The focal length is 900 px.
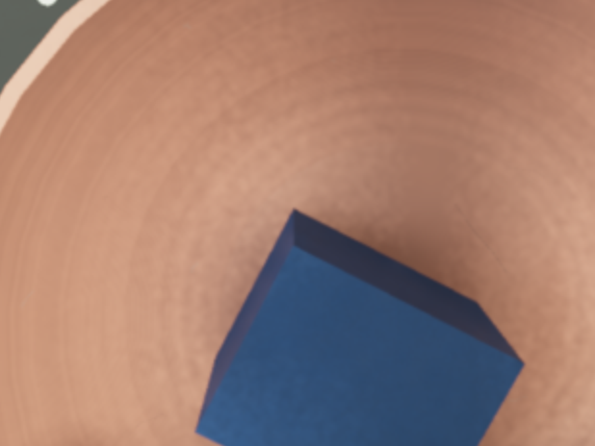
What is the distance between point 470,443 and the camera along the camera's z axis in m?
0.16

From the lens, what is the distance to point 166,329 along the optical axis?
0.20m

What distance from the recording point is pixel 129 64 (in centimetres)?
16.9

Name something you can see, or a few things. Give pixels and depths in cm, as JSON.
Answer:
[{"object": "bowl", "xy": [488, 166], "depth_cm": 19.7}, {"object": "block", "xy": [357, 377], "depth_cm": 16.1}]

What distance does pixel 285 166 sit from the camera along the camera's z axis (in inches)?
7.74

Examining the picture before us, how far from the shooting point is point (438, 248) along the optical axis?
20.0 cm

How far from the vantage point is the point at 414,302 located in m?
0.16
